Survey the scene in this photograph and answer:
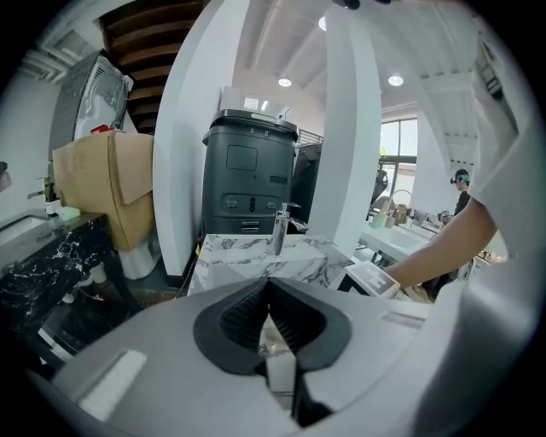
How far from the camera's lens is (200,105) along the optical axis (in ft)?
2.207

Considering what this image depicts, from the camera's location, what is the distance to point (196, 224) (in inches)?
39.26

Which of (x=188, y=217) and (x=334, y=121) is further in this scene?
(x=188, y=217)

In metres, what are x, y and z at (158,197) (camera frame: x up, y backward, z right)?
(0.092, -0.499, -0.539)

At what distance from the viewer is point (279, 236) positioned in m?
0.388

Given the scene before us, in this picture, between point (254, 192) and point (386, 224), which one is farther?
point (386, 224)

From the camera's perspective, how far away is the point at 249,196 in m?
0.709

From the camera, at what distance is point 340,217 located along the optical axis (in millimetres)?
540

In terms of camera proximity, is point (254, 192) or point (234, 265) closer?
point (234, 265)

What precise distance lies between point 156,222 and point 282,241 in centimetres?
63.4

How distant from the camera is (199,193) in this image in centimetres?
104.1

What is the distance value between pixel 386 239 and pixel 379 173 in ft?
4.511

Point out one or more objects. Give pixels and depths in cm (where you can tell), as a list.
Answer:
- faucet [279,229]: 38.1 cm
- cardboard box [111,184]
- dark bin [249,184]: 69.0 cm

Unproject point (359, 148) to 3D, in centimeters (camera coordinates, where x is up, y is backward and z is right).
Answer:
(29.8, -45.9, 39.0)

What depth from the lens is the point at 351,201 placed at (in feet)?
1.740

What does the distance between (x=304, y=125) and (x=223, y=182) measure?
5573 millimetres

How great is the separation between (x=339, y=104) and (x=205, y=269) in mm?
880

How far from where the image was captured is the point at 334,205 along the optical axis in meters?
0.577
